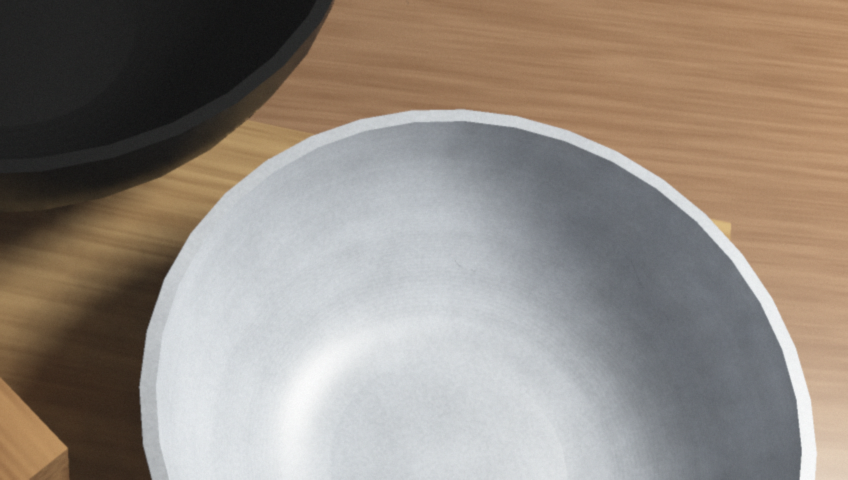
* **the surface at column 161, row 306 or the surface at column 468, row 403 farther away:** The surface at column 468, row 403.
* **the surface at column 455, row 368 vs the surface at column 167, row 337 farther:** The surface at column 455, row 368.
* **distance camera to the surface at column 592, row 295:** 35.0 cm.
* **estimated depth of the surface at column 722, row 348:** 33.4 cm.
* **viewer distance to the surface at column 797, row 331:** 37.3 cm.
